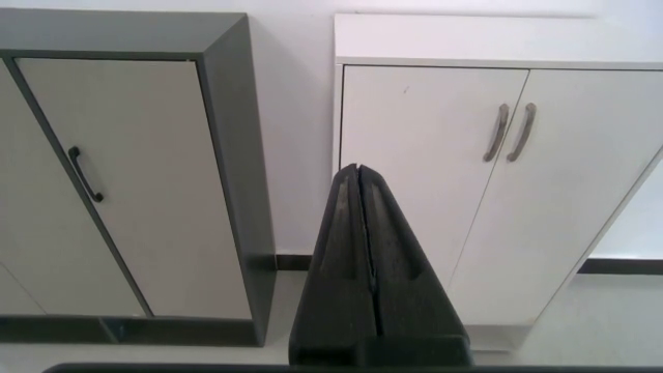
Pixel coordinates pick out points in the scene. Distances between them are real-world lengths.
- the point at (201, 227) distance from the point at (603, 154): 0.71 m.
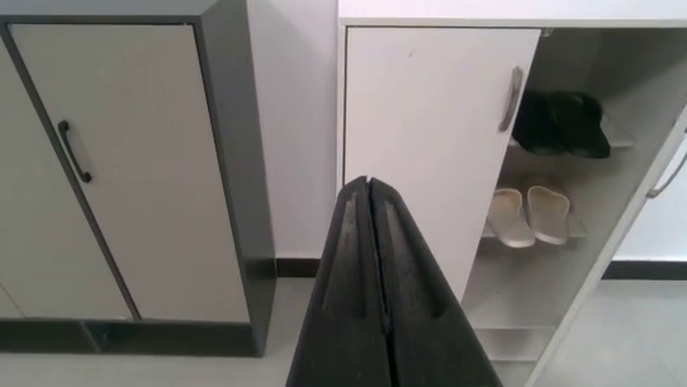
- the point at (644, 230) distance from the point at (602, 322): 0.30 m.
